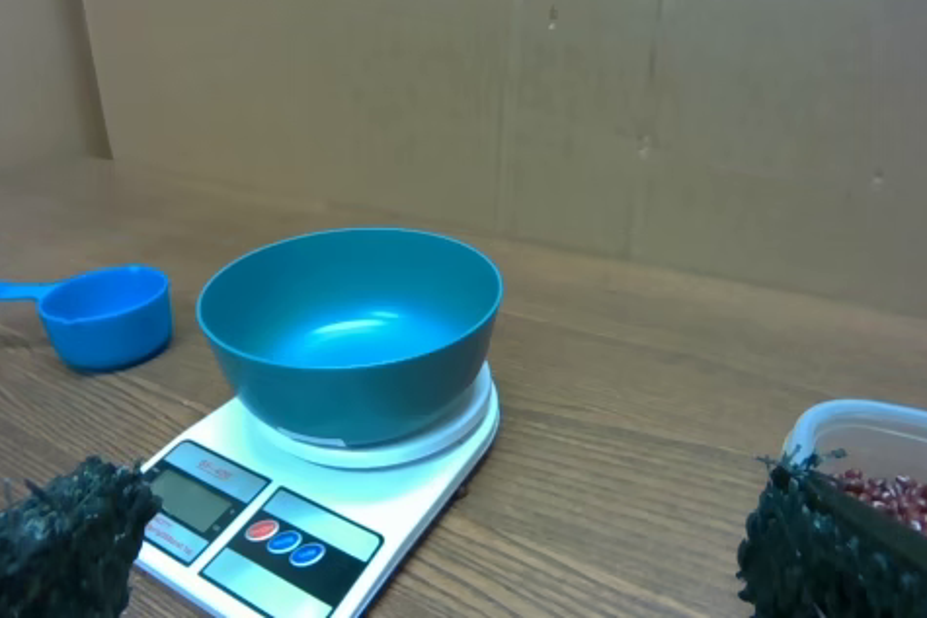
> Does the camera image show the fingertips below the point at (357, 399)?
yes
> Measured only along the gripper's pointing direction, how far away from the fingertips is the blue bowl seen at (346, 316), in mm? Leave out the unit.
306
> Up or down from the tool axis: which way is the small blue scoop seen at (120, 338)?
down
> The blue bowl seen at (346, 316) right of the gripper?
no
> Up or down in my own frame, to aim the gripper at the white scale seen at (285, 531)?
down
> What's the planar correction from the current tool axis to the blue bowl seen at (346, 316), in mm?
76 to the left, 141 down
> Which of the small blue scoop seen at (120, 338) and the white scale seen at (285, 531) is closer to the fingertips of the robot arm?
white scale
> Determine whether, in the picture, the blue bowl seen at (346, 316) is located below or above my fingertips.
above
